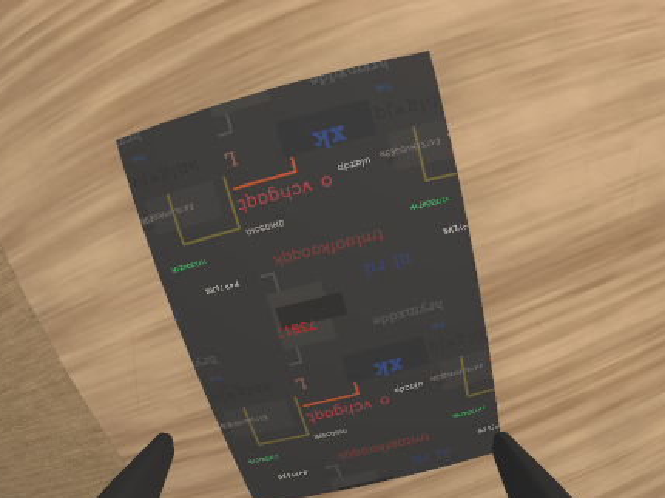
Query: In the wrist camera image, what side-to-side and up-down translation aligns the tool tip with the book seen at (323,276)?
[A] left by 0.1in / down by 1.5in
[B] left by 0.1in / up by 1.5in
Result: B
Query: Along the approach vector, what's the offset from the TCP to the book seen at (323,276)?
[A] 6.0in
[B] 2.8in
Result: B
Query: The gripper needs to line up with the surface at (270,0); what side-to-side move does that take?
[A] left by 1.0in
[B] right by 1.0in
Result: A
